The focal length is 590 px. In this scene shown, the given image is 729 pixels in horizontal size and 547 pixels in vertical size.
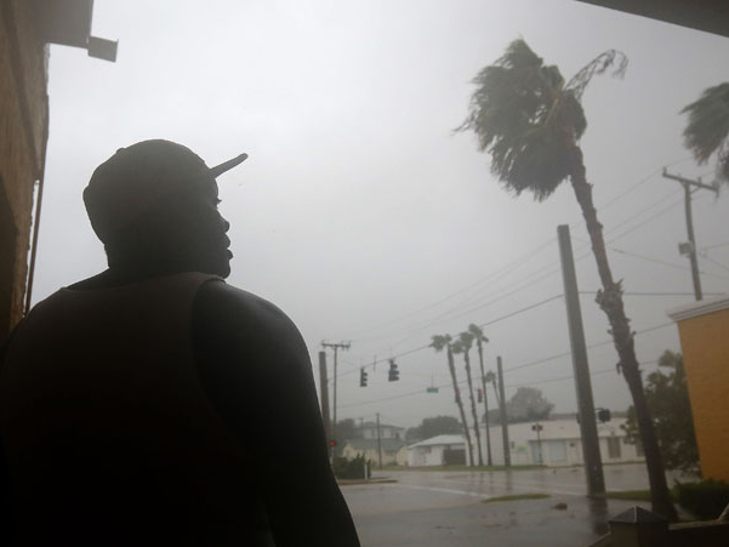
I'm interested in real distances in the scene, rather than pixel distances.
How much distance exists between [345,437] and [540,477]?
3091 cm

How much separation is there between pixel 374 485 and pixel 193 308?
92.9 feet

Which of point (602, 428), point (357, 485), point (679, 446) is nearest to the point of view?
point (679, 446)

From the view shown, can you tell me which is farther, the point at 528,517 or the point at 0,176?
the point at 528,517

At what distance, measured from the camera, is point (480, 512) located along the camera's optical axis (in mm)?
15813

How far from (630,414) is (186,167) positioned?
78.2 ft

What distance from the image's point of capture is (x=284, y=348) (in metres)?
0.82

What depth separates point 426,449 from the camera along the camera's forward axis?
58.5 metres

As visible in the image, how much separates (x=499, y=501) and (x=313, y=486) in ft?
63.4

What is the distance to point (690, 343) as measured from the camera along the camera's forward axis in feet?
38.1

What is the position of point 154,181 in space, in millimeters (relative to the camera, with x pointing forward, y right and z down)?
(987, -341, -149)

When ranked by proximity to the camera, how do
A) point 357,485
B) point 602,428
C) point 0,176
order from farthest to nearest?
point 602,428 → point 357,485 → point 0,176

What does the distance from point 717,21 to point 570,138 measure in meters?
11.7

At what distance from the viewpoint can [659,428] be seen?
20.8 metres

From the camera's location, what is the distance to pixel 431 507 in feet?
56.7

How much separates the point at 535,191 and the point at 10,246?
43.0 feet

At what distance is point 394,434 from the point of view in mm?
72926

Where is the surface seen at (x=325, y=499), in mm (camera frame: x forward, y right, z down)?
(787, -50, 301)

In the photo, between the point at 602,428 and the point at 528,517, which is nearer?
the point at 528,517

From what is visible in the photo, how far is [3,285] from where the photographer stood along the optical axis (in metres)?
2.36

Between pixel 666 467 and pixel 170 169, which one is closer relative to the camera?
pixel 170 169

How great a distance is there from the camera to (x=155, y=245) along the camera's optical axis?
3.15 feet

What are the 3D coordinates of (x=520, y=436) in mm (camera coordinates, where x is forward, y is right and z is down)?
(56092, 15097, 15660)
